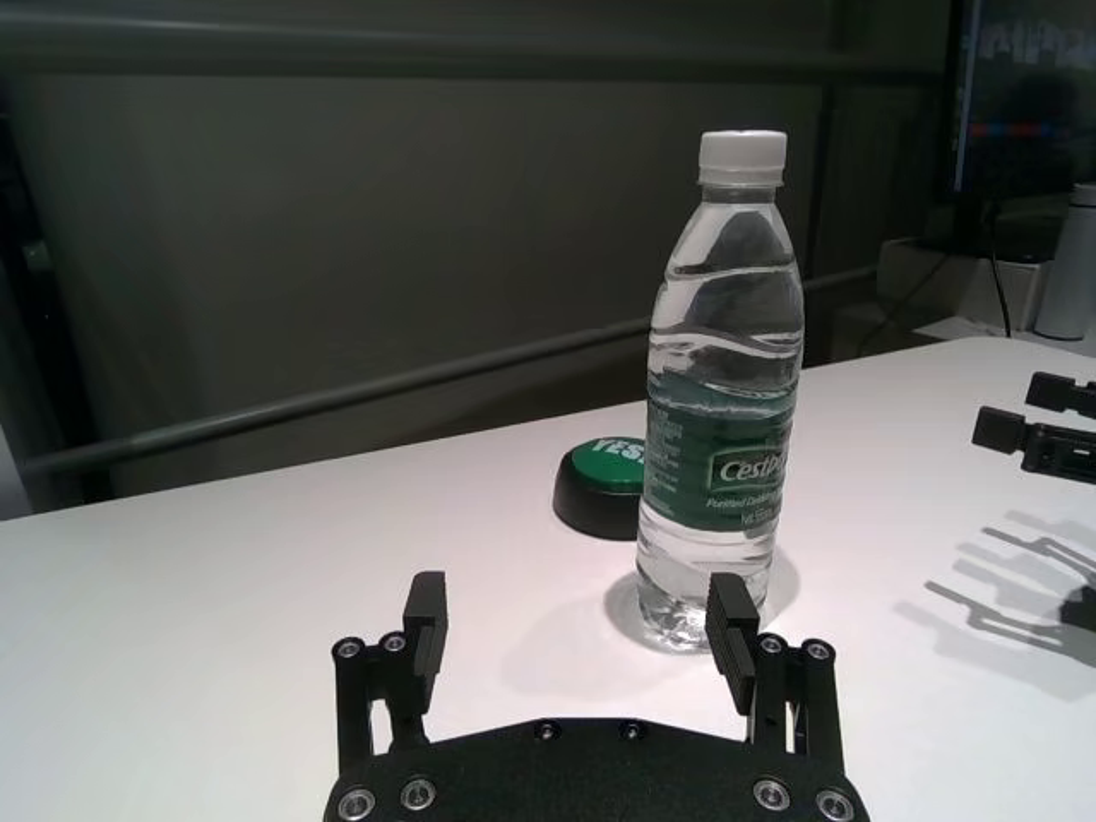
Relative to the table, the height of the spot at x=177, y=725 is 0 millimeters.
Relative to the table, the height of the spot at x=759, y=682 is 131 millimeters.
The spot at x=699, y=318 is 160 millimeters above the table.
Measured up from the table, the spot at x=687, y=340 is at 150 millimeters.
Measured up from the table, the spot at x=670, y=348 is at 145 millimeters.
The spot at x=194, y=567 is 0 millimeters above the table.
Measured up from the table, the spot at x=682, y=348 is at 146 millimeters.
